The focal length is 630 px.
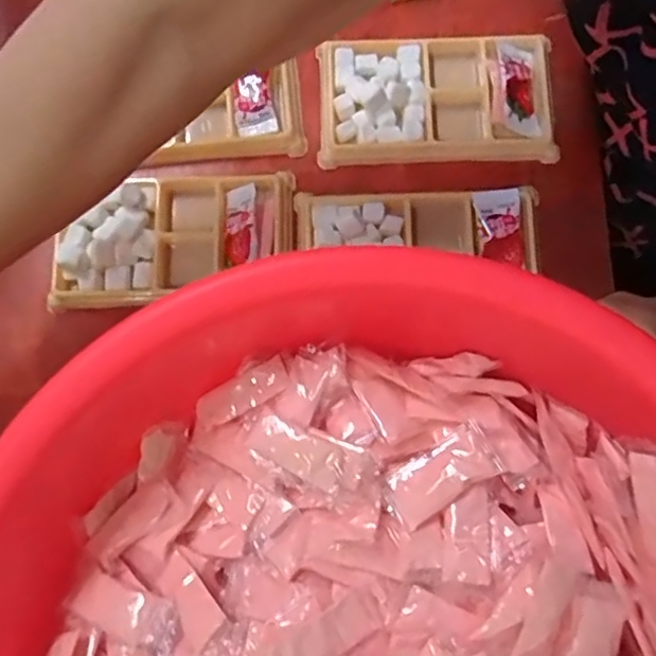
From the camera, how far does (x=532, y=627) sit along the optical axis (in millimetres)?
241

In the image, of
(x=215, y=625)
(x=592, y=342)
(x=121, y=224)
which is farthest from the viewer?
(x=121, y=224)

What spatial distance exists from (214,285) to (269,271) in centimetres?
2.2

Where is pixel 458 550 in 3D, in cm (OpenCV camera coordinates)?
(5.4, 9.2, 26.0)

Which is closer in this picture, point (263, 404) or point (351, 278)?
point (351, 278)

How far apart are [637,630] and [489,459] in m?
0.088

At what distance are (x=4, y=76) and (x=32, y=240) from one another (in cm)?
6.7

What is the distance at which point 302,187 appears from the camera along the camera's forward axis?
370 millimetres

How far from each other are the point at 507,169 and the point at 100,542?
296 mm

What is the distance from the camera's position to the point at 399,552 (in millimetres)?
262

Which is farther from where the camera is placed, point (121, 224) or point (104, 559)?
point (121, 224)

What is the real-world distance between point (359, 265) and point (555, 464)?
4.91 inches

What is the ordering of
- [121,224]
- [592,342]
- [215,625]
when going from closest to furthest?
[592,342], [215,625], [121,224]

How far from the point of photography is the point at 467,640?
9.71 inches

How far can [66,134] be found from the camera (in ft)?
0.809

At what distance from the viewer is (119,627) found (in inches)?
10.31

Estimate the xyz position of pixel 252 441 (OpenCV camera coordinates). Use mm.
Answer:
(-33, 50, 276)

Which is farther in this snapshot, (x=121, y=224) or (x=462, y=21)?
(x=462, y=21)

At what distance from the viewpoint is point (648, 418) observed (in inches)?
9.40

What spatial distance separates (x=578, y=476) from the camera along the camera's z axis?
0.899ft

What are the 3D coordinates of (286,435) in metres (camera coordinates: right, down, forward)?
(-0.018, 0.046, 0.272)

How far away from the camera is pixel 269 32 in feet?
0.801

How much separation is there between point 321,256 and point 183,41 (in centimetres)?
9.8
